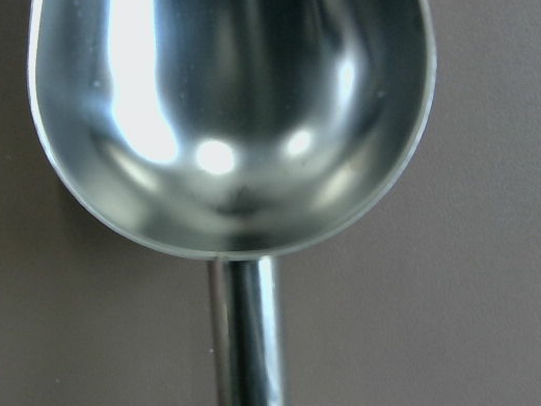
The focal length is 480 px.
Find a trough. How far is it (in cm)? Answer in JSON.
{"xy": [231, 92], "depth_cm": 14.0}
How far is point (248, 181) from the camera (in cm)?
13.6
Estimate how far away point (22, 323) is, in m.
0.173
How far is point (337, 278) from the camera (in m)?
0.167
